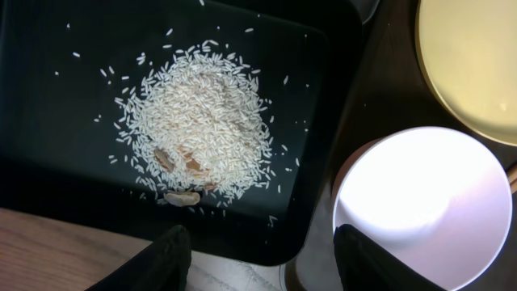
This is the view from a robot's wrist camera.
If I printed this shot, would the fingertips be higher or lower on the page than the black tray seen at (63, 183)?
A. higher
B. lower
B. lower
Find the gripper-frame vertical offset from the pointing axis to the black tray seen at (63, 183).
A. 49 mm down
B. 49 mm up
A. 49 mm down
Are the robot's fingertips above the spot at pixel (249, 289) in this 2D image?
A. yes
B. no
A. yes
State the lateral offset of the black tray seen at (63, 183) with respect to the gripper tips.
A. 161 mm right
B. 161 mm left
B. 161 mm left
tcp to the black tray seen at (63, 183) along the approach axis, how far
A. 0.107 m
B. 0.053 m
A. 0.107 m
